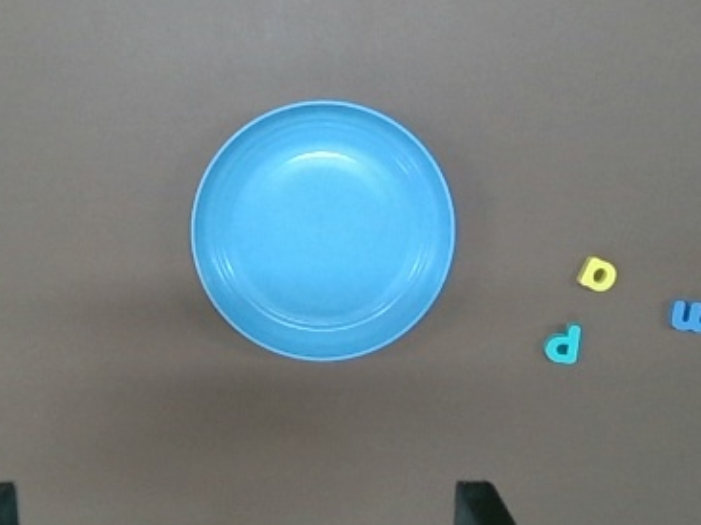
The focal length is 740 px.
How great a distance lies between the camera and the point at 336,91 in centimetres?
56.2

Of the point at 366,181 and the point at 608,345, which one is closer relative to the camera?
the point at 366,181

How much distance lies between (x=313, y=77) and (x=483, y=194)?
160mm

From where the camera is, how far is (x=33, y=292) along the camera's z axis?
1.878ft

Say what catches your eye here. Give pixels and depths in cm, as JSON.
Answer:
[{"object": "blue plate", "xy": [322, 230], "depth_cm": 57.3}]

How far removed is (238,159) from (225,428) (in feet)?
0.719

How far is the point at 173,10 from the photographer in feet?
1.773

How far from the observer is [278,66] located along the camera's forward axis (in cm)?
55.5

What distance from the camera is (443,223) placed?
0.562 meters

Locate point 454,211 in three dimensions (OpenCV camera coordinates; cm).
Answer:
(8.0, -4.0, 58.7)

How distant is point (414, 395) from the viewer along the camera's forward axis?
612 millimetres

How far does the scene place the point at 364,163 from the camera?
565 millimetres

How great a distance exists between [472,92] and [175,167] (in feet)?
0.771

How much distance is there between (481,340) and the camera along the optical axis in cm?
60.8

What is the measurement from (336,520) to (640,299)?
30.4 cm

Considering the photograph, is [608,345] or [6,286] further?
[608,345]

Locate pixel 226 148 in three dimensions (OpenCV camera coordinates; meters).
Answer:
(-0.092, -0.085, 0.541)
